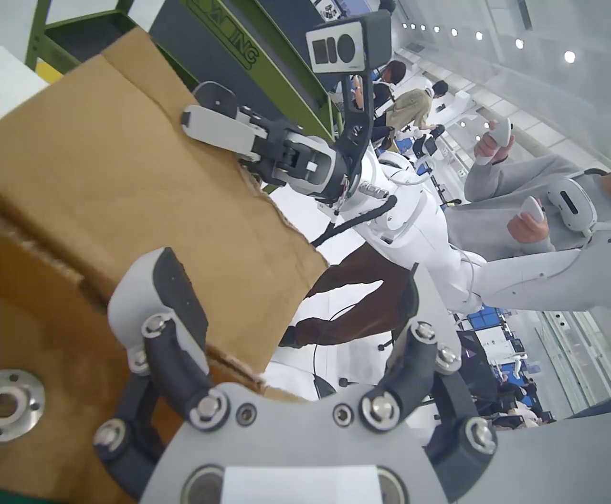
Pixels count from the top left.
[INFO] measured depth of the surface at (x=479, y=78): 4.97 m
[INFO] depth excess of the surface at (x=512, y=83) over the surface at (x=328, y=257): 2.40 m
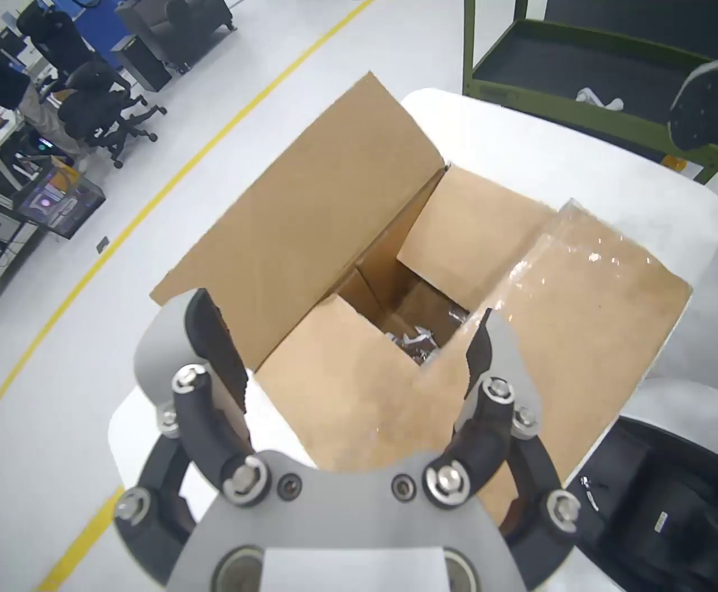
[INFO] measured depth of the surface at (x=394, y=71): 1.59 m
[INFO] depth excess of the surface at (x=638, y=393) over the surface at (x=486, y=252): 0.25 m
